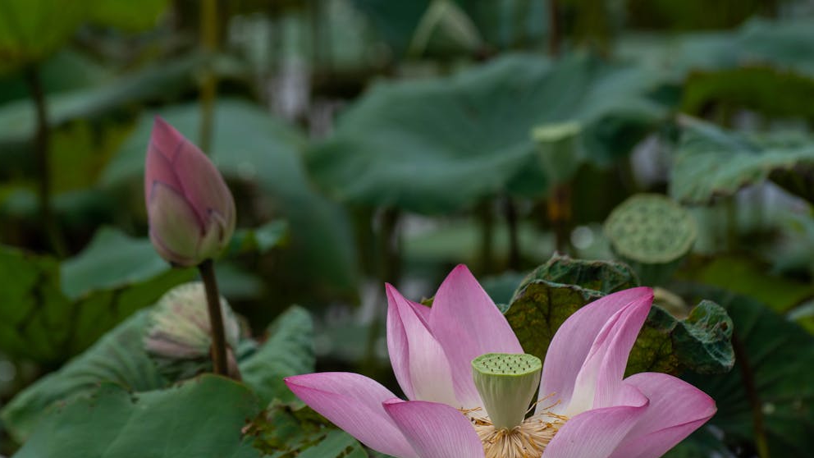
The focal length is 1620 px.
Input: For my lab report, what is the width of the pink lotus bud at 185,200 (cm)? No need to be exact. Tell me briefly.
Output: Roughly 6 centimetres.
Input: I'd like the real length of the pink lotus bud at 185,200, please. [cm] No need to be exact. Tell me briefly.
Output: I'd put the pink lotus bud at 185,200 at 10 centimetres.
Input: checking depth order, the pink lotus bud at 185,200 or the large green lotus leaf at 478,132 nearer the camera? Tell me briefly.
Output: That would be the pink lotus bud.
Input: What distance is the pink lotus flower at 496,405 from the camera at (cm)? No need to be exact. Tell me briefly.
Output: 87 centimetres.
